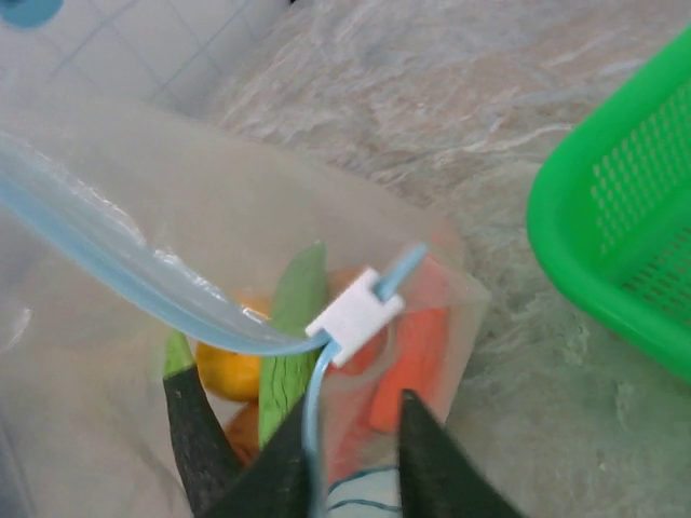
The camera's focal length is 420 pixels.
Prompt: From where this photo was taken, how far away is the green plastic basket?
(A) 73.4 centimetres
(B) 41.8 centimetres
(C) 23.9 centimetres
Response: (C)

